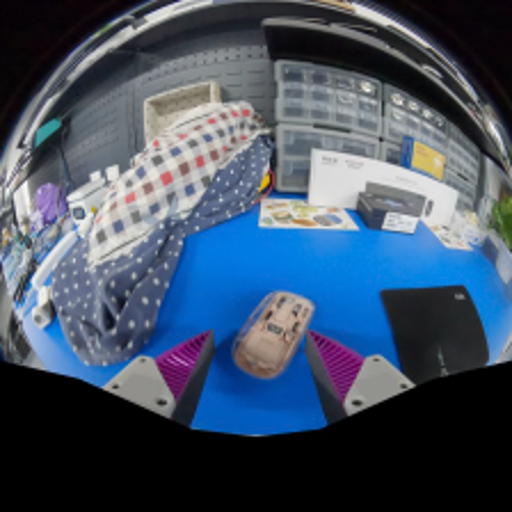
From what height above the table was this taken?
19.6 cm
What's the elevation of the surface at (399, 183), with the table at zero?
10.1 cm
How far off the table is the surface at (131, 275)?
3.8 cm
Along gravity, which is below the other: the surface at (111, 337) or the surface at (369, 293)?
The surface at (369, 293)
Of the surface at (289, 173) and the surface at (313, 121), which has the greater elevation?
The surface at (313, 121)
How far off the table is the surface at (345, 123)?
22.7 cm
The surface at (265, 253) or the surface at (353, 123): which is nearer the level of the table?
The surface at (265, 253)
